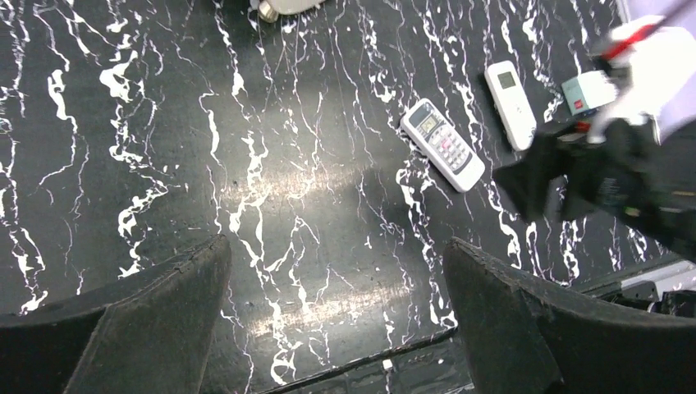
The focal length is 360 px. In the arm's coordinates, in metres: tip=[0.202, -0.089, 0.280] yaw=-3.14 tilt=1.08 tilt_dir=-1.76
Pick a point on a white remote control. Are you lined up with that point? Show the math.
White remote control: pixel (433, 133)
Spot straight below the gripper: (260, 254)
Gap right in the picture ≈ 0.216 m
Gap up in the picture ≈ 0.160 m
Picture right, in the arm's axes = (cos(yaw), sin(yaw)) = (cos(-3.14), sin(-3.14)) = (-1.000, -0.002)
Picture up, in the arm's axes = (-sin(yaw), cos(yaw)) = (0.002, -1.000)
Move = gap right * picture right + gap up * picture up = 0.216 * (-1.000, -0.002) + 0.160 * (0.002, -1.000) = (-0.216, -0.160) m
Goal = tip + move = (0.202, -0.089) + (-0.216, -0.160) = (-0.014, -0.249) m
Distance to move = sqrt((-0.216)^2 + (-0.160)^2) = 0.269 m
Lined up (within 0.02 m)? 0.269 >= 0.02, so no
